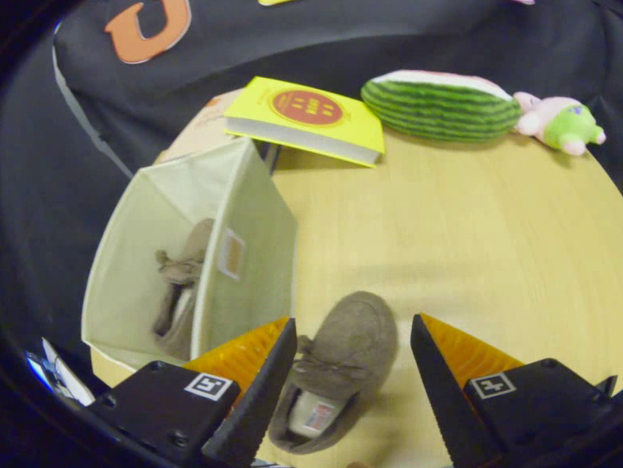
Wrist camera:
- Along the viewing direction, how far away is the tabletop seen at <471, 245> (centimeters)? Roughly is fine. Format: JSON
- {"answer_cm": 28}
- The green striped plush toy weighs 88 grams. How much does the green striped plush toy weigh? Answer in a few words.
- 88 grams
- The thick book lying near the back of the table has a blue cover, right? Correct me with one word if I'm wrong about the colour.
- Yellow
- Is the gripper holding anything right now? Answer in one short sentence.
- No, its jaws are open around a shoe on the table, but it isn't gripping it.
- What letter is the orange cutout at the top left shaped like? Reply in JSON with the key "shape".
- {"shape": "U"}
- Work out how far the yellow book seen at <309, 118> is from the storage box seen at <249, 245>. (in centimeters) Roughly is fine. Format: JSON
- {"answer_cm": 27}
